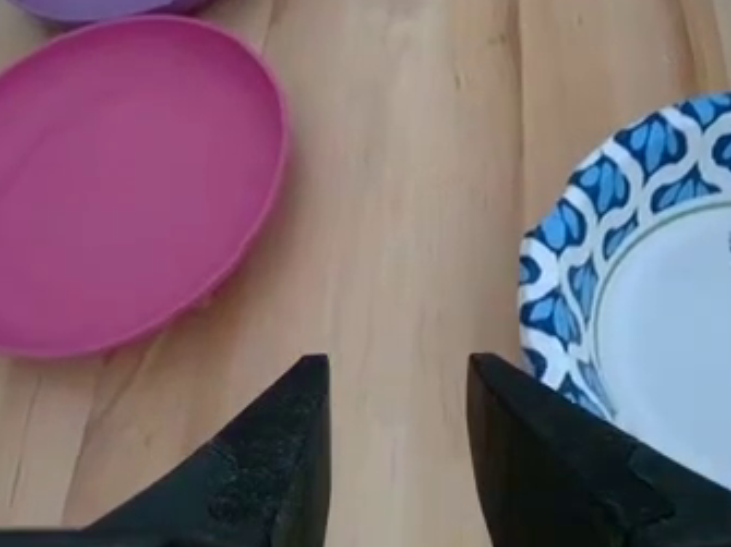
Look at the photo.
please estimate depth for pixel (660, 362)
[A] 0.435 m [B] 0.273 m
[B]
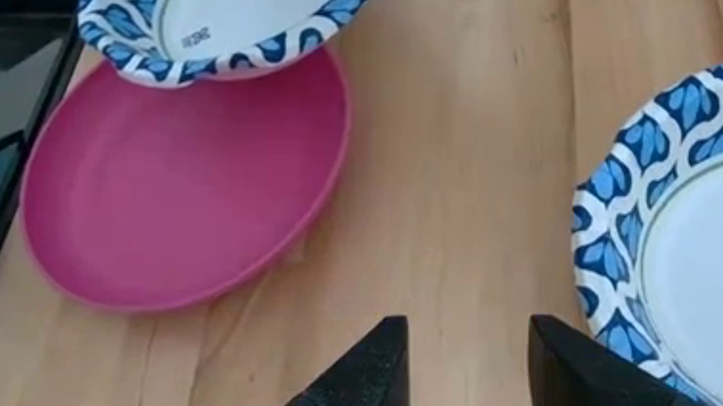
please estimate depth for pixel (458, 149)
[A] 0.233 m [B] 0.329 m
[B]
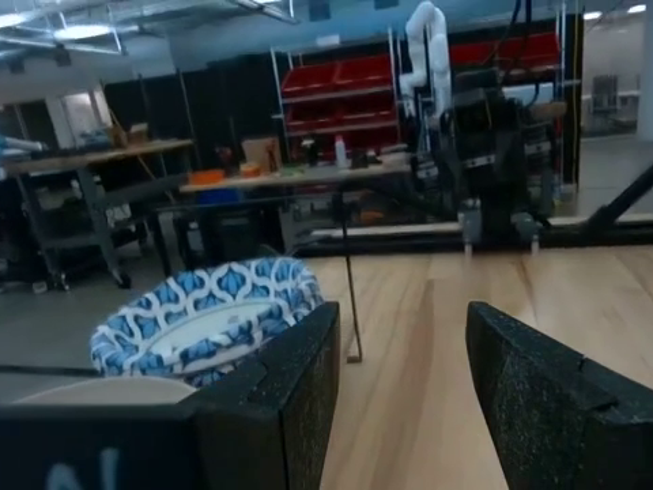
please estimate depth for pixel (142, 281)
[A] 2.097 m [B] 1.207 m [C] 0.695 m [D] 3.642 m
[D]
